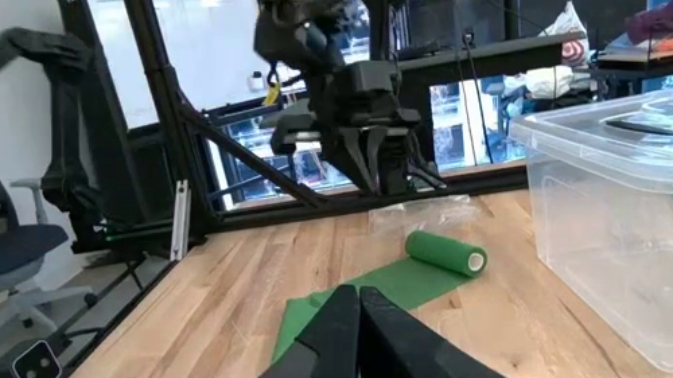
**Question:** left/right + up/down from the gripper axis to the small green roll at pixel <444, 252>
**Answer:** right 13.2 cm; down 14.2 cm

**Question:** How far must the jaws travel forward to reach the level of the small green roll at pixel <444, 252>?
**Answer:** 35.6 cm

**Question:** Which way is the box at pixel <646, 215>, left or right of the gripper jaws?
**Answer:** right

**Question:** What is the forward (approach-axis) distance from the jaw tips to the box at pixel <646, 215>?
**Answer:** 18.1 cm

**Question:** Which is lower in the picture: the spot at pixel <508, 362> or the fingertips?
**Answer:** the spot at pixel <508, 362>

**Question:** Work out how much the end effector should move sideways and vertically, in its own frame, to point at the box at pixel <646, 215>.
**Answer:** right 21.2 cm; down 3.8 cm

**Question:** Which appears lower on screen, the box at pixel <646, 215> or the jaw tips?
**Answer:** the jaw tips

